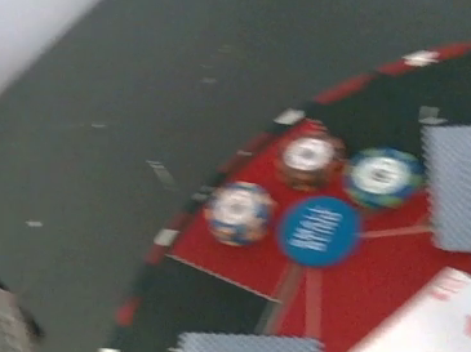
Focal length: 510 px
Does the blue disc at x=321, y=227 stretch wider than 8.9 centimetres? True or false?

false

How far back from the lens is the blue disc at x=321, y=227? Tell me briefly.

The range from the camera to the blue disc at x=321, y=227 is 31.0 centimetres.

